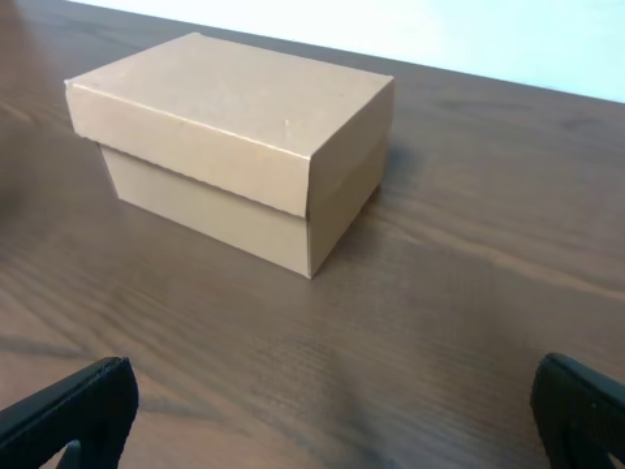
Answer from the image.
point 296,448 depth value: 8.7 inches
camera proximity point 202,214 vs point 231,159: point 231,159
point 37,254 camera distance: 12.7 inches
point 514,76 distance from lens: 21.5 inches
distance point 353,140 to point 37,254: 9.9 inches
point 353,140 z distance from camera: 10.9 inches
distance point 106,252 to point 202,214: 3.1 inches
